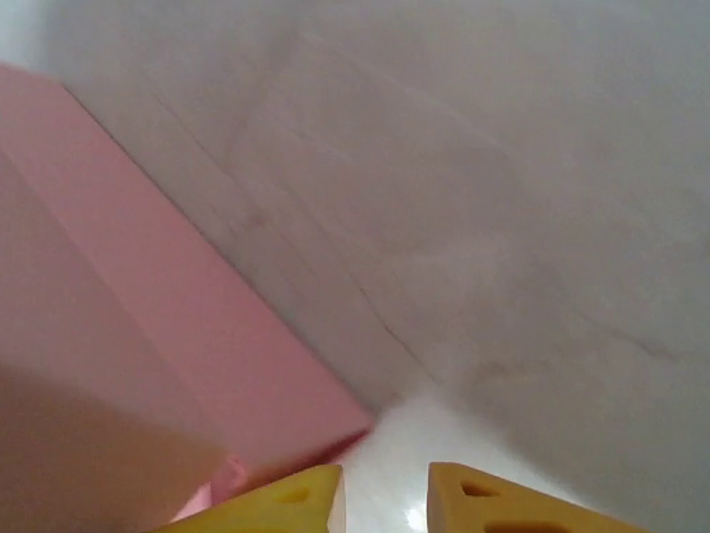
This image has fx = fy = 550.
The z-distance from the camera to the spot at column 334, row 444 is 0.108 m.
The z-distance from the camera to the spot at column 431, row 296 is 0.108 m.
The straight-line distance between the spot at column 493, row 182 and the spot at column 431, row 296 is 0.025 m.
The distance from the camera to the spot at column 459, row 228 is 0.104 m.
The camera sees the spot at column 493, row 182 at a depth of 0.099 m.
